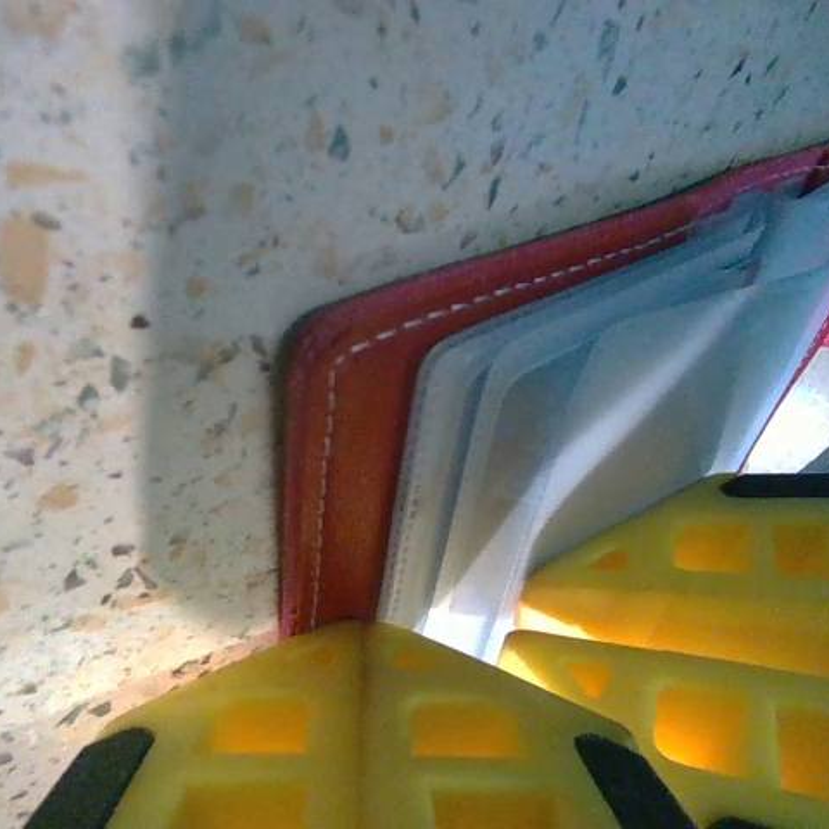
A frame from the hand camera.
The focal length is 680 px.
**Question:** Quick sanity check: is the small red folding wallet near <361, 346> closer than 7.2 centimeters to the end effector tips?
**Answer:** yes

